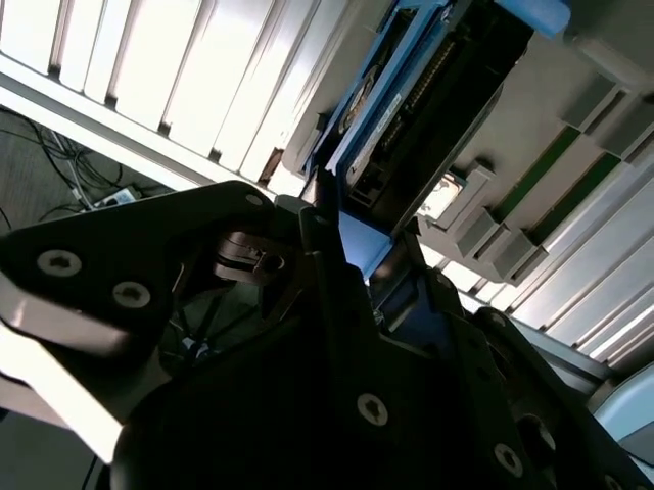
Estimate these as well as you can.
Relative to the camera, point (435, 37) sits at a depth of 12.0 centimetres.
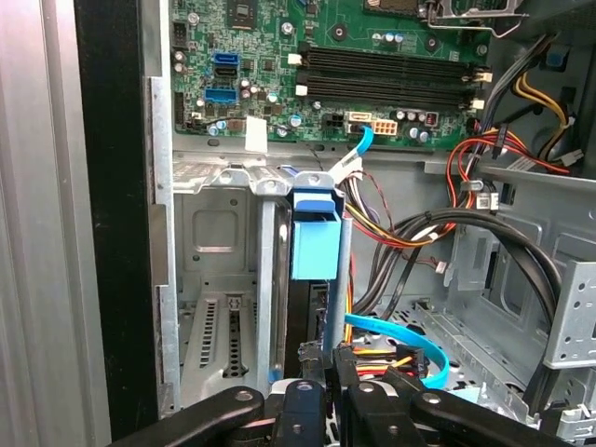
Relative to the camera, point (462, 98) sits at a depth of 30.2 centimetres.
